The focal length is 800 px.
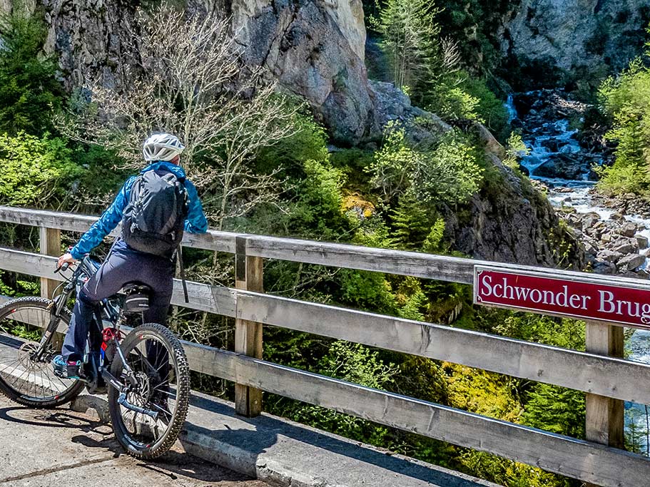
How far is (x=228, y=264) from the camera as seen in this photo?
2067 cm

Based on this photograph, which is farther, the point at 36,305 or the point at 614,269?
the point at 614,269

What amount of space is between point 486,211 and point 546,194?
11.3 metres

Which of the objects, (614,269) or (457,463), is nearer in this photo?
(457,463)

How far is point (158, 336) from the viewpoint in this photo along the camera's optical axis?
15.0 ft

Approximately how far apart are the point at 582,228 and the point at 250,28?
23830mm

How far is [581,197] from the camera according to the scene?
54785 mm

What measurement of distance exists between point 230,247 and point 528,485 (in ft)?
40.4

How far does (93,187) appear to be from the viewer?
24.3 metres

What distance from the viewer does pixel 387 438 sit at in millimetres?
19487

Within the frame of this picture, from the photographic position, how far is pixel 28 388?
225 inches

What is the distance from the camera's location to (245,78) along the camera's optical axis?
3389 centimetres

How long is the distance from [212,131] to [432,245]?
1008cm

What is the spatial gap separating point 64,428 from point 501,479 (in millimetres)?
14479

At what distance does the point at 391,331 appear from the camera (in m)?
4.38

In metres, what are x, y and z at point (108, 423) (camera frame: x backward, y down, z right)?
(-5.26, 1.20, -1.45)

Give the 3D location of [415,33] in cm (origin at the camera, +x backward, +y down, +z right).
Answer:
(-5431, -1431, 614)

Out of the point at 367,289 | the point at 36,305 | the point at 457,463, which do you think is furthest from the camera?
the point at 367,289

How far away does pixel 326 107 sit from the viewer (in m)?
37.0

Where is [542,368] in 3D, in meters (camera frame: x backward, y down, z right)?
(-3.83, 0.60, 1.04)

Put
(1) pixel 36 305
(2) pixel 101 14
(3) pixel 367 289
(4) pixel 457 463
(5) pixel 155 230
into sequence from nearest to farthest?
(5) pixel 155 230
(1) pixel 36 305
(4) pixel 457 463
(3) pixel 367 289
(2) pixel 101 14

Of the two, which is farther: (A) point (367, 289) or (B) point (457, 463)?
(A) point (367, 289)

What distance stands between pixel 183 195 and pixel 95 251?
58.5ft
